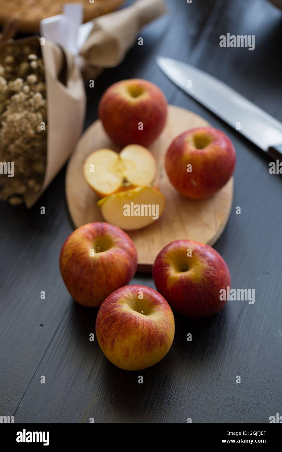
Do you know how wide the round wooden board near (x=177, y=206) is, in millimeters? Answer in JSON.
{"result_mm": 177}

Tell me which of the white ribbon and the whole red apple near (x=97, y=262) sits nearer to the lens. Answer in JSON.
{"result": "whole red apple"}

Teleop here, how wide is the whole red apple near (x=97, y=262) so I can set the jaws, in millimeters? Answer in JSON.
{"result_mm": 78}

Please compute the straight-line distance between the apple half with seeds near (x=119, y=170) and the whole red apple near (x=97, y=262). Use millimeters. Answer in JSON.
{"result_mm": 141}

In this picture, how far from the camera is the kraft paper wrapping near (x=60, y=112), in millimeters? Answer in JSON.
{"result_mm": 751}

